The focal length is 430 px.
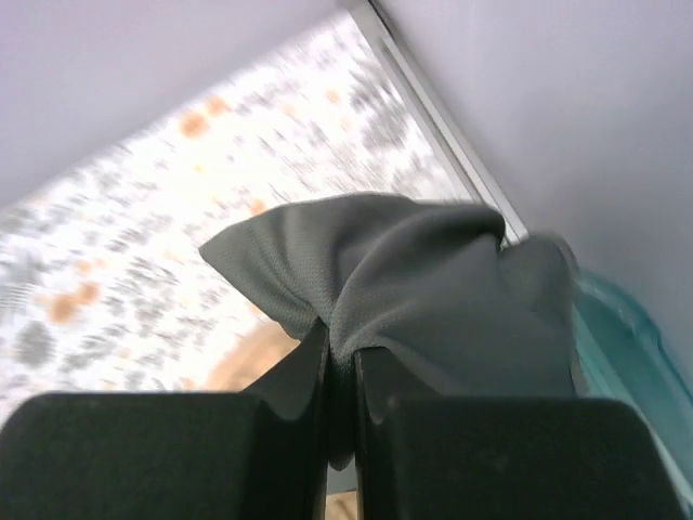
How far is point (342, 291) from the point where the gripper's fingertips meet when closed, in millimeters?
25

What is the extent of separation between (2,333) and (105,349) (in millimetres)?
167

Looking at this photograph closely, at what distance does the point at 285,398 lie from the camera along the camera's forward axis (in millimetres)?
75

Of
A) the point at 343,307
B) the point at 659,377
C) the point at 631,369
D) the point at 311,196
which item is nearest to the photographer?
the point at 343,307

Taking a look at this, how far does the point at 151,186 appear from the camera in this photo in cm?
55.4

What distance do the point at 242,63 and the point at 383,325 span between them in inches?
21.72

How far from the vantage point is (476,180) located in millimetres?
465

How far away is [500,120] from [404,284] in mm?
304

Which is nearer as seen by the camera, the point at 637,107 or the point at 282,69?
the point at 637,107

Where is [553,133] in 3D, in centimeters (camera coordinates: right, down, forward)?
(15.2, -9.6, 31.0)

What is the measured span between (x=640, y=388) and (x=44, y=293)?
0.67 metres

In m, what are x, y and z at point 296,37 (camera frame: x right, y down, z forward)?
(-0.067, -0.300, 0.557)

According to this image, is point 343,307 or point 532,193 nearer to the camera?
point 343,307

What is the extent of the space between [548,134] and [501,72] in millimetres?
65

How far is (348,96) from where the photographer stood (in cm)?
51.7

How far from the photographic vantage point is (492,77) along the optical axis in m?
0.36

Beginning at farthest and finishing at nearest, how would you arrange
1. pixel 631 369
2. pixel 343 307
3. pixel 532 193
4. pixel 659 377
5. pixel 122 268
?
pixel 122 268 > pixel 532 193 > pixel 631 369 > pixel 659 377 > pixel 343 307

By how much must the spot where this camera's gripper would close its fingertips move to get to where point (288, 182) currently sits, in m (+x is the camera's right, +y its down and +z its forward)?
(-0.068, -0.117, 0.359)

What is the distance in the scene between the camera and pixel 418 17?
0.44 meters

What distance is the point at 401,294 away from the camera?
0.13 metres

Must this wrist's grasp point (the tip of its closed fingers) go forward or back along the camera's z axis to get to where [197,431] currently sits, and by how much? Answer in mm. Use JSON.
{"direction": "back", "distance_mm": 117}

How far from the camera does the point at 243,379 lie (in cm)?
35.0

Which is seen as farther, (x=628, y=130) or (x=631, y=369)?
(x=631, y=369)

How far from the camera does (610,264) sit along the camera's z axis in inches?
12.77

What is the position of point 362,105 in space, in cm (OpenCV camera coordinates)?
(1.8, -19.1, 51.0)

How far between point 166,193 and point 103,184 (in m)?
0.10

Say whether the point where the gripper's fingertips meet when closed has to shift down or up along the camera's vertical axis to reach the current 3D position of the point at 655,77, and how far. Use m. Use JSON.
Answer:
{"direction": "up", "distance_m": 0.109}
